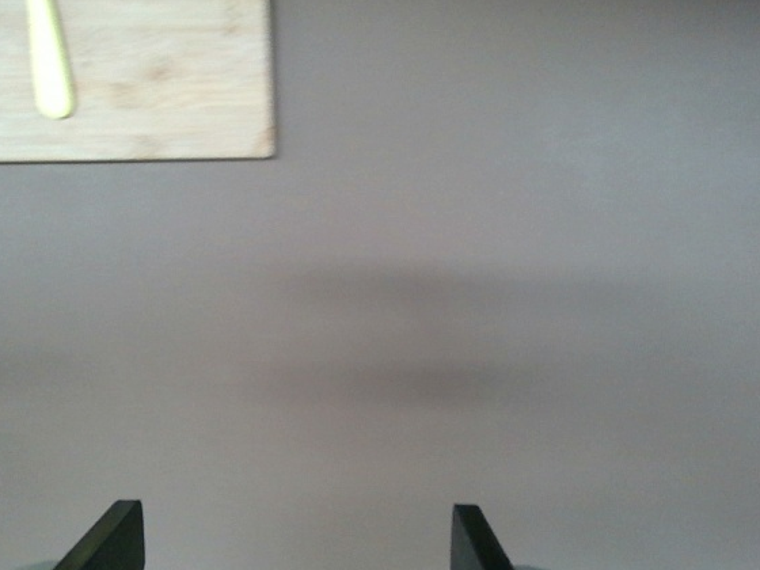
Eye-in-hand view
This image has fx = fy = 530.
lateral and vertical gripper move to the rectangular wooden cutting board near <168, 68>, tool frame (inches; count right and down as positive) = (-4.6, -9.0)
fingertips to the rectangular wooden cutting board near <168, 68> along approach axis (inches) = 10.6
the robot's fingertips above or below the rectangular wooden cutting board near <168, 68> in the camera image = below
